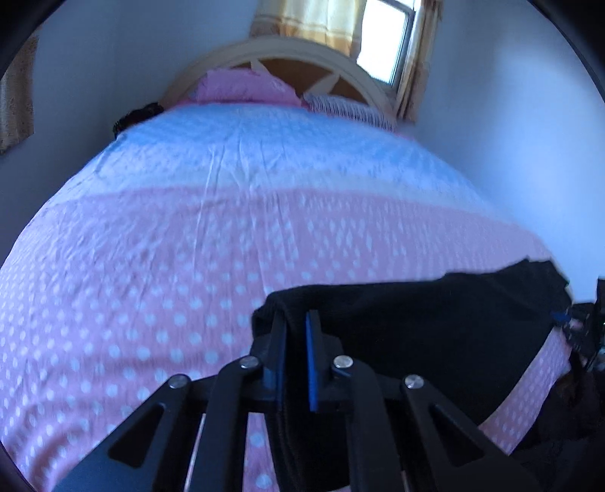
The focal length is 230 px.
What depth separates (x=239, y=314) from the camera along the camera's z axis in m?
0.166

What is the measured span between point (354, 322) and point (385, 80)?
2213 millimetres

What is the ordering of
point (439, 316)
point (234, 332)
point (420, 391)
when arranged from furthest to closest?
1. point (439, 316)
2. point (234, 332)
3. point (420, 391)

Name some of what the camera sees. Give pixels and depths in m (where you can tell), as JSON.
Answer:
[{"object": "bed cover", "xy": [151, 303], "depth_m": 0.153}, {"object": "wall", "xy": [529, 133]}, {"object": "curved headboard", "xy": [287, 57]}, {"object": "pants", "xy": [435, 333], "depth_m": 0.171}, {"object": "pink pillow", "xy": [242, 87], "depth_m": 0.969}]

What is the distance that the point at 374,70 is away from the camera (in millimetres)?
1412

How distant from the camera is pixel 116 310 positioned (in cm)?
13.9

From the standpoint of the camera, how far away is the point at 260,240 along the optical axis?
23.5 cm

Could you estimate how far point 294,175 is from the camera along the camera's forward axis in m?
0.369

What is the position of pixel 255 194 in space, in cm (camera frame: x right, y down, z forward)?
(-5.4, -8.6, 30.0)

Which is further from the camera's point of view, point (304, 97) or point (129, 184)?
point (304, 97)

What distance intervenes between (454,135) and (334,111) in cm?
134.5

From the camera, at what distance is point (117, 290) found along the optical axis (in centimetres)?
15.1

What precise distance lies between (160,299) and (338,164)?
1.392ft

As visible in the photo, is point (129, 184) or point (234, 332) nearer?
point (234, 332)

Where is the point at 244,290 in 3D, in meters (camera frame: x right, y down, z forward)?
(-0.042, 0.025, 0.185)

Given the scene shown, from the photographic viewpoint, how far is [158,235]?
0.208 m

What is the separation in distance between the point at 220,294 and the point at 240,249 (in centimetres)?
5.8

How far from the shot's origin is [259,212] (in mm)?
271
